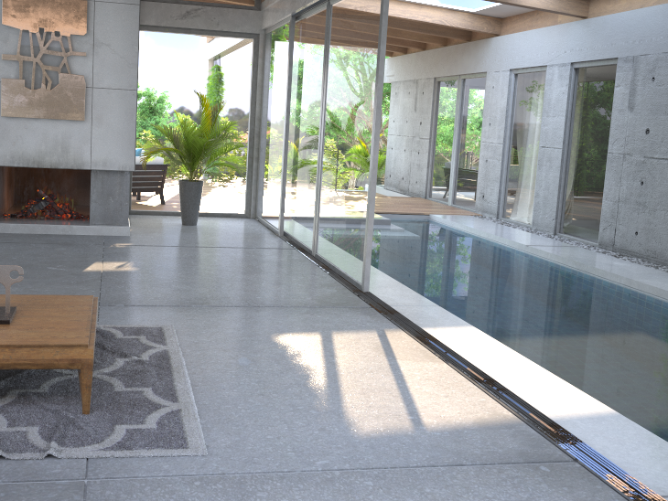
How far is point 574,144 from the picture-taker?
11691 mm

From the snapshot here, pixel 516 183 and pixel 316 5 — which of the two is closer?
pixel 316 5

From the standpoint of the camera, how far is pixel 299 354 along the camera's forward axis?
513cm

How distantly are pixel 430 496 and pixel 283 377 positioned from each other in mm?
1539

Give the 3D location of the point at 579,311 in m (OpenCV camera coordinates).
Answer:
(2.15, 0.53, 7.28)

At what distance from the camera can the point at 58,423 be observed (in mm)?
3682

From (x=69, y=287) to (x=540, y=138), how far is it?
8166 millimetres

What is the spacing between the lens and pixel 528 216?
12.9m

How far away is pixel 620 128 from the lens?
1053 centimetres

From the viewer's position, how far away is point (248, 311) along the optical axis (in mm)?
6163

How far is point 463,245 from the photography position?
36.0ft

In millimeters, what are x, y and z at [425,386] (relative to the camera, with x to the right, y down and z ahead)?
(520, 771, 4679)

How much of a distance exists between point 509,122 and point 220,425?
34.8ft

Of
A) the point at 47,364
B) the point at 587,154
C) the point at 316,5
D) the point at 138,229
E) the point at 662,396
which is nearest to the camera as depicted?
the point at 47,364

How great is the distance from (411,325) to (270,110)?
5774 millimetres

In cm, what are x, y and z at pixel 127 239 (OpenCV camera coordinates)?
(-237, -12, 919)

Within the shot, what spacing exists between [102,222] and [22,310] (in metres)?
5.33

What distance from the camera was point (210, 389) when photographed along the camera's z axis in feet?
14.3

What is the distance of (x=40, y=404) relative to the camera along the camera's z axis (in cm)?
389

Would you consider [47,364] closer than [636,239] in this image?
Yes

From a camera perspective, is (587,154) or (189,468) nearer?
(189,468)

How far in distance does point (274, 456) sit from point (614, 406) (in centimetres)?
222

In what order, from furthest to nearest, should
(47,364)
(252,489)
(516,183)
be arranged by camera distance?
(516,183), (47,364), (252,489)
